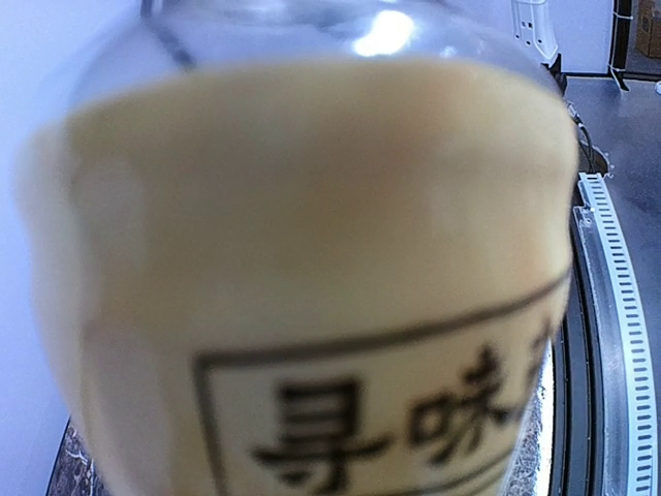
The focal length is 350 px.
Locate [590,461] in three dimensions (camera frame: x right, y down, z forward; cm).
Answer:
(26.5, 20.9, 23.5)

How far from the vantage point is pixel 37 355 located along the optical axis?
45.4cm

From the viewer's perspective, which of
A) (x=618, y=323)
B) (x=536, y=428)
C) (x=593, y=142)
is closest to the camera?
(x=536, y=428)

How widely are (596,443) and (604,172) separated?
0.398 meters

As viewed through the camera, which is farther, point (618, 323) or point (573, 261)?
point (573, 261)

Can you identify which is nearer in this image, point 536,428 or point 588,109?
point 536,428

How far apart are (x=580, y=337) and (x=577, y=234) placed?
0.146 meters

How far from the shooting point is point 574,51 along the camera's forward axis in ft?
1.812

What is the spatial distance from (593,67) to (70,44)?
1098 mm

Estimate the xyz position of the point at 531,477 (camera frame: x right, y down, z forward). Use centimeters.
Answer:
(20.4, 22.2, 25.3)

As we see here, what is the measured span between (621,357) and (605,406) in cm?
6.0

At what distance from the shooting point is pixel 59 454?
42.7 centimetres

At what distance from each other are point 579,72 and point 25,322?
1.204 m

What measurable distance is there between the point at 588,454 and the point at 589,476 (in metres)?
0.024

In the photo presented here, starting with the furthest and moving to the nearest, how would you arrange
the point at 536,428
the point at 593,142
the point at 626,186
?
the point at 593,142
the point at 626,186
the point at 536,428

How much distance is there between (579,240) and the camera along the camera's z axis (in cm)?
37.8

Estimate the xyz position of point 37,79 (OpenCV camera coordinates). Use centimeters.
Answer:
(-50.6, -30.2, 43.7)

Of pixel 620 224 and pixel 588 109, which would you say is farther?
pixel 588 109

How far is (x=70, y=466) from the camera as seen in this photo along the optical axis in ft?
1.334

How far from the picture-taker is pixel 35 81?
43.3cm

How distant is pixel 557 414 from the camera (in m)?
0.279

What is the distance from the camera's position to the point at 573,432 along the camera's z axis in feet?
0.854

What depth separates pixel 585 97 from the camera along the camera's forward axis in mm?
525
